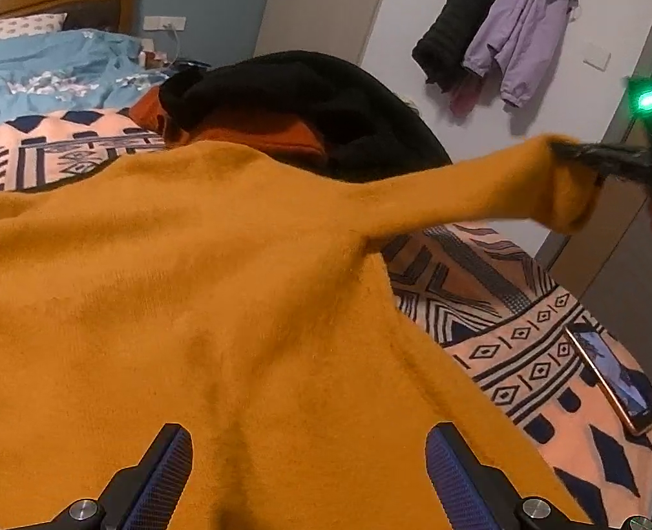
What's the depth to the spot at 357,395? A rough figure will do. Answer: about 0.20m
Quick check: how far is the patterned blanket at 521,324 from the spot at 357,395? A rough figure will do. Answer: about 0.24m
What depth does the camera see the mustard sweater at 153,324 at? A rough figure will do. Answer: about 0.20m
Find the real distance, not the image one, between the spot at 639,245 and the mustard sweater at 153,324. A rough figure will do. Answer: about 1.50m
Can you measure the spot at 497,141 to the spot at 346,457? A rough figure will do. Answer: about 1.54m
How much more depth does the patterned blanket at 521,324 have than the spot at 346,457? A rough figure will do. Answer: about 0.19m
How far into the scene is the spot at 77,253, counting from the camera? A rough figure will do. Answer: about 0.23m
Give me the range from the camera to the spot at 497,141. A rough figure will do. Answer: about 1.43m
